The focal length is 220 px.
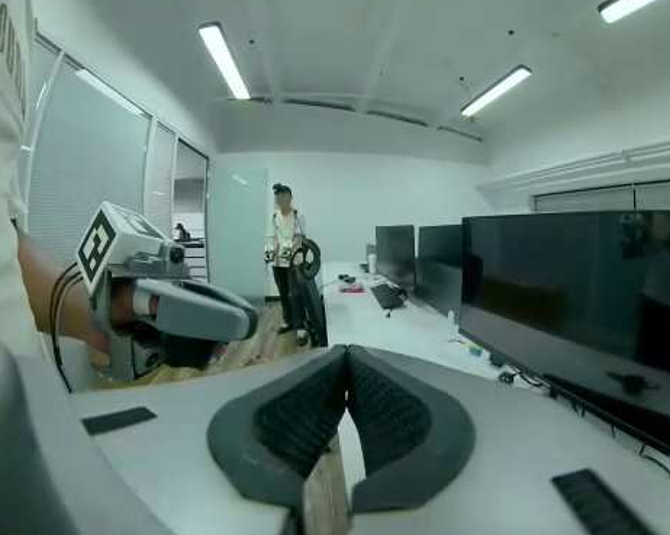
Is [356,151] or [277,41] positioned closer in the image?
[277,41]

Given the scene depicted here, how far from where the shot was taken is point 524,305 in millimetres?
397

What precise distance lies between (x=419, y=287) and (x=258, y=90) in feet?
13.179

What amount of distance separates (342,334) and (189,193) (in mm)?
3435

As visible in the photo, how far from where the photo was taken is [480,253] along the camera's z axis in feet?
1.712

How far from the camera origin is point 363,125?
10.965ft

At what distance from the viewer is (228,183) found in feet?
10.322

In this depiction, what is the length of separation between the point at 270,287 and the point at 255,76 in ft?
11.158

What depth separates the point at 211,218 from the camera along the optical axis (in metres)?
3.154

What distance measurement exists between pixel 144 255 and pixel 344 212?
3.383 meters

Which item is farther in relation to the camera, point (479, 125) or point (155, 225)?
point (479, 125)

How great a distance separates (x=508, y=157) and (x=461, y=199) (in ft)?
4.035

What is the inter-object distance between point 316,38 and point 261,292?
3.668 m

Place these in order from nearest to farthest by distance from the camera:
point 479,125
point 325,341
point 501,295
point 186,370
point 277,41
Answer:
point 501,295 < point 325,341 < point 186,370 < point 277,41 < point 479,125

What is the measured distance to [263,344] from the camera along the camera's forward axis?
2.319 metres

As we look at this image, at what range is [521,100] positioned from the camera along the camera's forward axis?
2.264 metres

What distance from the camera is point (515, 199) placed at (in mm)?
3216

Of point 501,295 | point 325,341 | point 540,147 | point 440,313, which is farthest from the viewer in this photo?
point 540,147

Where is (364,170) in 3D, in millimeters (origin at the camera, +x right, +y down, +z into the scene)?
(492, -1623, 3402)

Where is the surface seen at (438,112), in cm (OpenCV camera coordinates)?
(191.7, -284.1, 317.9)

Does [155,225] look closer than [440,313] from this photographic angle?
No

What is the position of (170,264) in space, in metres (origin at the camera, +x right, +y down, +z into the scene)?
(-0.174, 0.001, 0.204)

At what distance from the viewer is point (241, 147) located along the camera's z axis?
3.150 metres
